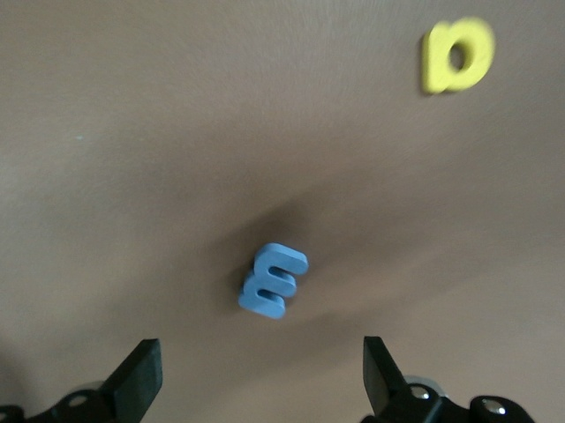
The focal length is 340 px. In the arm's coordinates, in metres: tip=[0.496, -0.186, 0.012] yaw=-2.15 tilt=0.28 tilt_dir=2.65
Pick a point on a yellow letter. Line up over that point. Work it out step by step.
Yellow letter: at (455, 57)
Spot straight below the gripper: (264, 320)
Error right in the picture ≈ 0.084 m
Error up in the picture ≈ 0.127 m
Picture right, in the arm's axes = (cos(yaw), sin(yaw)) = (cos(-2.15), sin(-2.15)) = (-0.547, -0.837)
Picture up, in the arm's axes = (-sin(yaw), cos(yaw)) = (0.837, -0.547)
Move = error right × picture right + error up × picture up = 0.084 × (-0.547, -0.837) + 0.127 × (0.837, -0.547) = (0.060, -0.140) m
Goal = tip + move = (0.496, -0.186) + (0.060, -0.140) = (0.556, -0.326) m
Distance to move = √(0.060² + (-0.140)²) = 0.152 m
Already lined up (within 0.02 m)? 0.152 ≥ 0.02, so no
